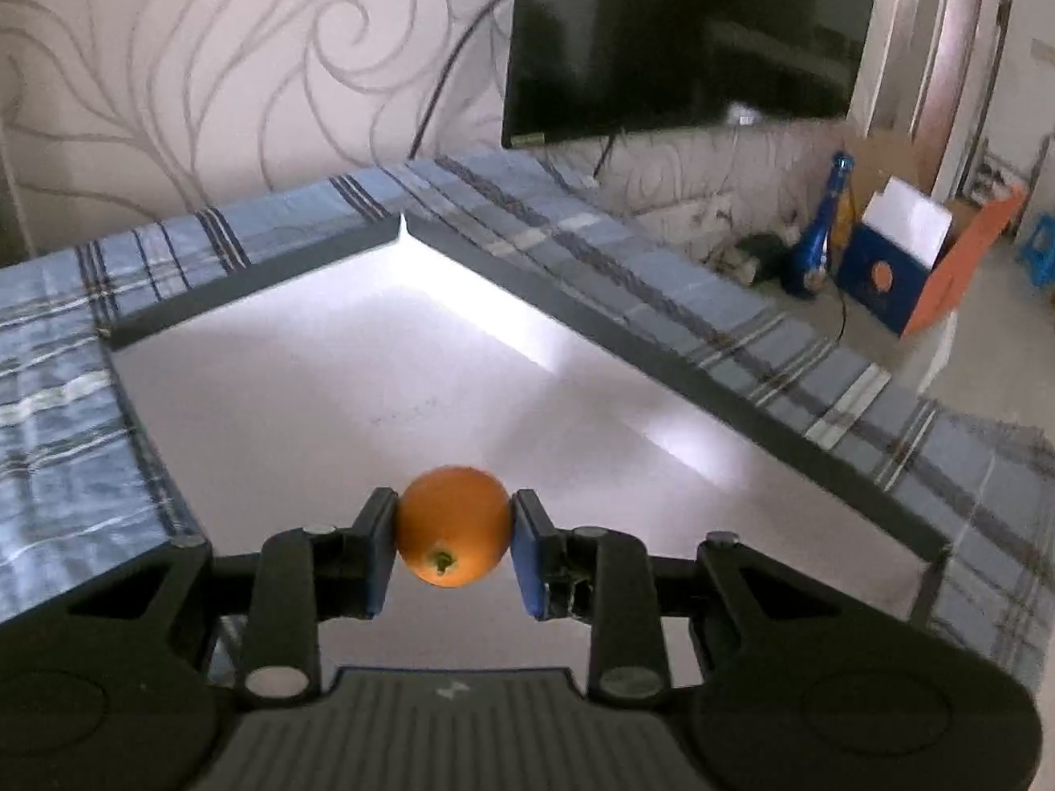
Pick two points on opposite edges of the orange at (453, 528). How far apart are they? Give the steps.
Physical size ≈ 2.8 cm
Edge pixels: (453, 466), (453, 586)
Size in pixels = 586 - 466 = 120 px
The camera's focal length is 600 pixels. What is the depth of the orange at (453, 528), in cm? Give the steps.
Depth = focal length * physical size / size in pixels = 600 * 2.8 / 120 = 14.0 cm
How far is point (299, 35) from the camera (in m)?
0.463
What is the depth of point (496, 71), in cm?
59.8
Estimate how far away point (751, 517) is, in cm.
21.0
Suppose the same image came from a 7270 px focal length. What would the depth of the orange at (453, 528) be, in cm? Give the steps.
Depth = focal length * physical size / size in pixels = 7270 * 2.8 / 120 = 169.6 cm
